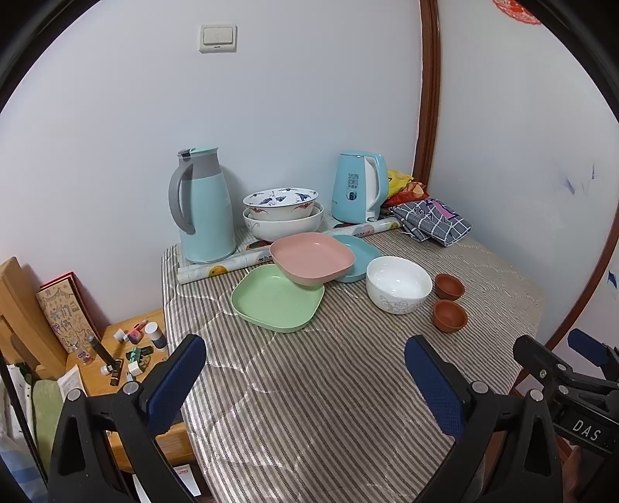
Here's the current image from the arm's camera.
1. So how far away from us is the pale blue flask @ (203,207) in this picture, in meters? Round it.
About 0.43 m from the camera.
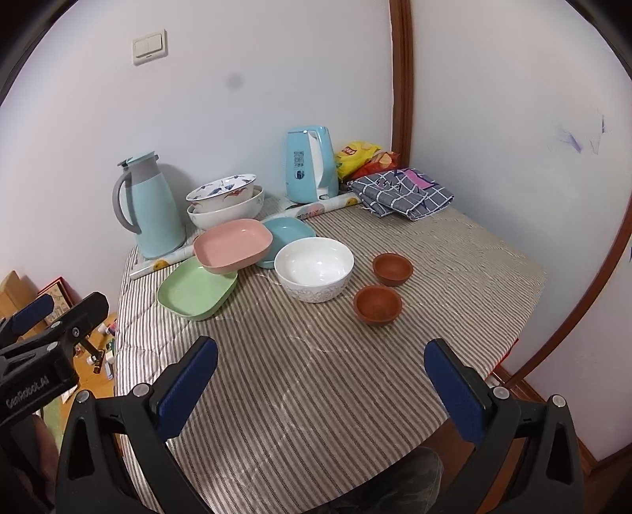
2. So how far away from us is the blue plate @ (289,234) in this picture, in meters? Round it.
About 0.52 m from the camera.
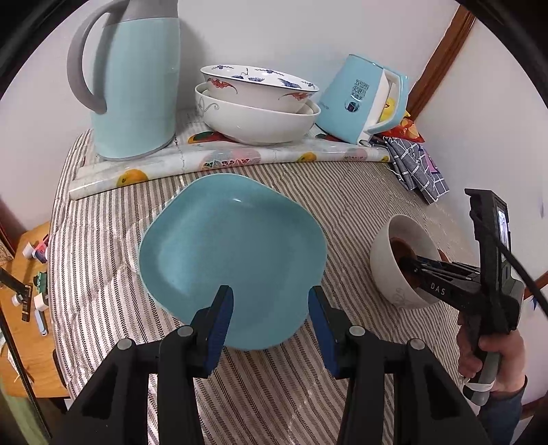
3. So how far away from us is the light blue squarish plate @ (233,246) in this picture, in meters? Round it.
About 0.19 m from the camera.
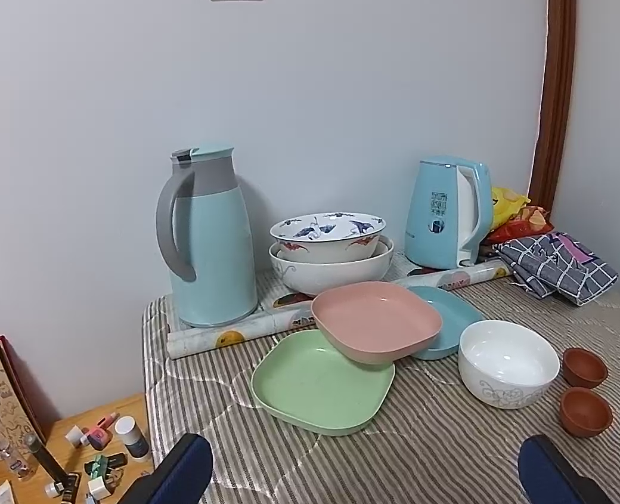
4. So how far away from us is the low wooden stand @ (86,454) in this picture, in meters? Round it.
About 0.47 m from the camera.
